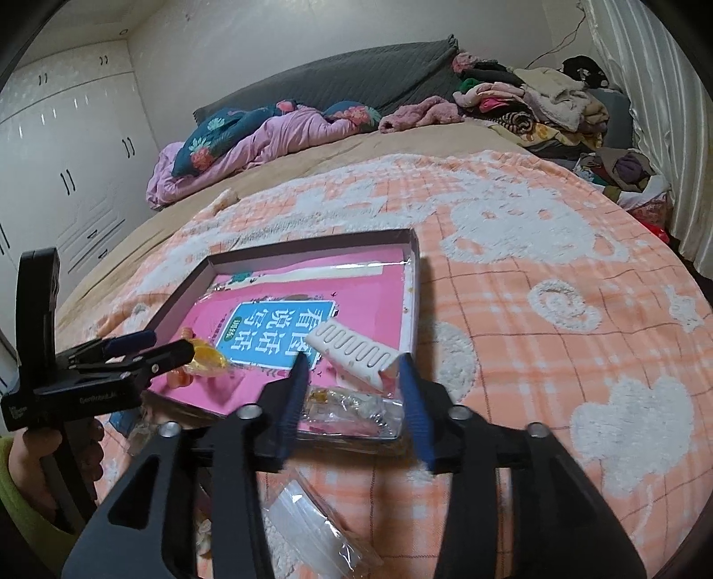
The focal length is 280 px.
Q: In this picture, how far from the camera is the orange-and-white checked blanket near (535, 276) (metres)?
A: 0.23 metres.
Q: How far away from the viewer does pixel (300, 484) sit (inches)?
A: 5 inches.
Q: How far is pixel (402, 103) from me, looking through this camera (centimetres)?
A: 154 centimetres.
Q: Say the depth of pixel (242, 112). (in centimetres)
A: 134 centimetres.
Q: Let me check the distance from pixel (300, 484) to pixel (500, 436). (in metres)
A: 0.13 metres.
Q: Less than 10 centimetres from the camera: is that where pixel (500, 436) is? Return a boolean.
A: True
